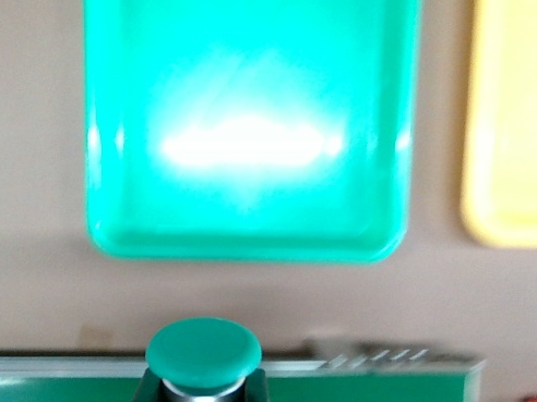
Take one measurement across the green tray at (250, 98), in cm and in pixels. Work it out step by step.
Real span ≈ 25.1 cm
Opposite edges: (86, 120), (412, 120)
Span in pixels = 412 − 86 = 326 px
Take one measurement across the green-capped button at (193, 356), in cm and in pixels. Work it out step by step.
Real span ≈ 3.8 cm
Opposite edges: (153, 370), (255, 336)
Span in pixels = √((255 − 153)² + (370 − 336)²) = 108 px
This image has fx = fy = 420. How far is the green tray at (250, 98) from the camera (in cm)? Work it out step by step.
Depth = focal length × real span / span in pixels = 420 × 25.1 / 326 = 32.3 cm
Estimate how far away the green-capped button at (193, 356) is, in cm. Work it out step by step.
Depth = focal length × real span / span in pixels = 420 × 3.8 / 108 = 14.8 cm
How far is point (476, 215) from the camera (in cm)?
33.0
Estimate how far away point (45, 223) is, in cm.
35.7
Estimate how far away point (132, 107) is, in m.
0.345
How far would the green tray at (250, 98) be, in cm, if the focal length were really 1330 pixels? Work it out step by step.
Depth = focal length × real span / span in pixels = 1330 × 25.1 / 326 = 102.4 cm
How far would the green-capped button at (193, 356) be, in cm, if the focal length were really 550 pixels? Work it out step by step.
Depth = focal length × real span / span in pixels = 550 × 3.8 / 108 = 19.4 cm
